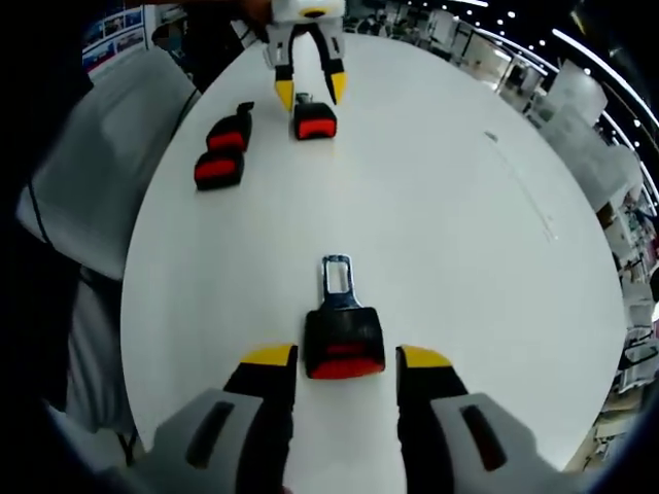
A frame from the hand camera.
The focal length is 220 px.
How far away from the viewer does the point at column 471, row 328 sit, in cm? 15.3 cm
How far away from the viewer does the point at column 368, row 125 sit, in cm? 26.9 cm
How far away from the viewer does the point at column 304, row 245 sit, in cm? 17.6 cm
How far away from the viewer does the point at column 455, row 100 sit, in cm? 40.2 cm
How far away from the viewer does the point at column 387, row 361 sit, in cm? 14.0 cm
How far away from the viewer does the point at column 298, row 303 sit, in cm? 15.5 cm
